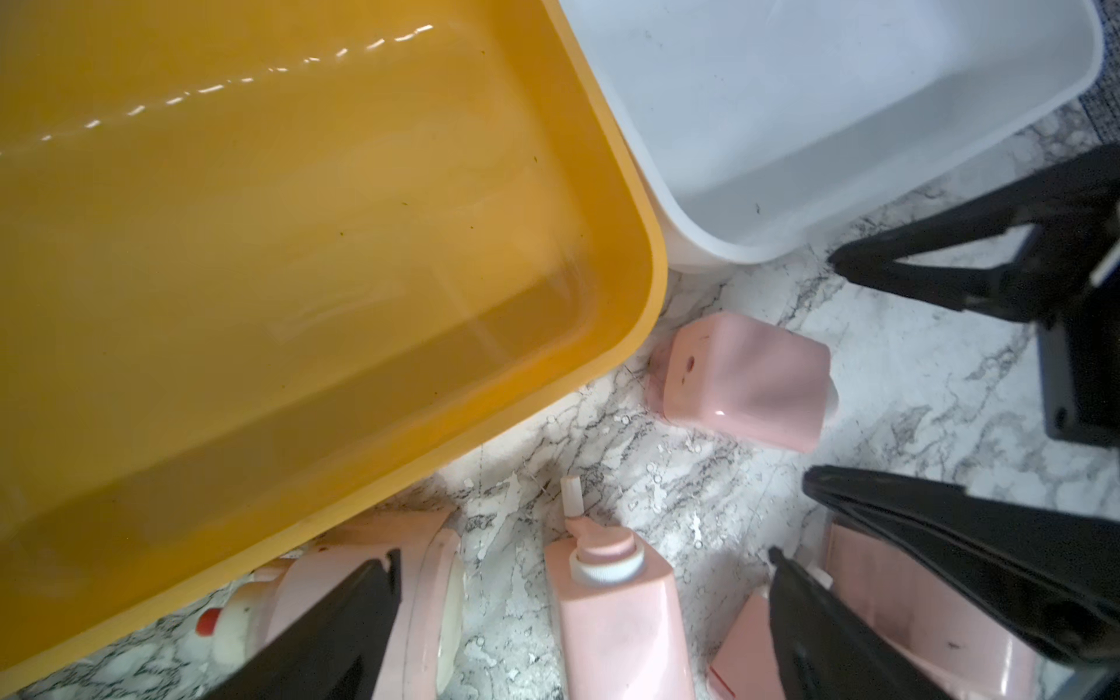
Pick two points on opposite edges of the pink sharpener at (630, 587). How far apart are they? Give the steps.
Real size ≈ 5.2 cm
Edges: (552, 600), (674, 581)
Size in pixels = √((674 − 552)² + (600 − 581)²) = 123 px
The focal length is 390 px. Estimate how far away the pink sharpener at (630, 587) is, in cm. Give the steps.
Depth = focal length × real size ÷ size in pixels = 390 × 5.2 ÷ 123 = 16.5 cm
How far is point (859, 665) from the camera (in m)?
0.06
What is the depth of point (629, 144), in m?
0.18
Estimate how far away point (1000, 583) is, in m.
0.11
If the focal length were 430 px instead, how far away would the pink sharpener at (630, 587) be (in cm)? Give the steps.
Depth = focal length × real size ÷ size in pixels = 430 × 5.2 ÷ 123 = 18.2 cm
